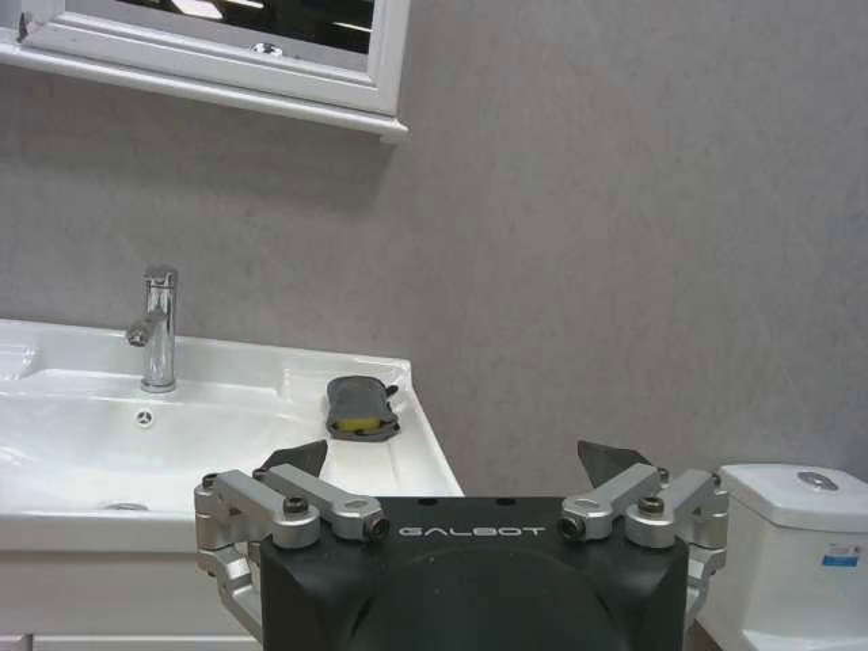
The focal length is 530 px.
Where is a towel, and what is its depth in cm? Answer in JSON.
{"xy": [362, 408], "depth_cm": 76.6}
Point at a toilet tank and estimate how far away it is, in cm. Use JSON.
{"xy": [800, 544], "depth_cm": 98.1}
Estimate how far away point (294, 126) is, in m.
0.844
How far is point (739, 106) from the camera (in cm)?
95.5
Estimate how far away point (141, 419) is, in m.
0.777
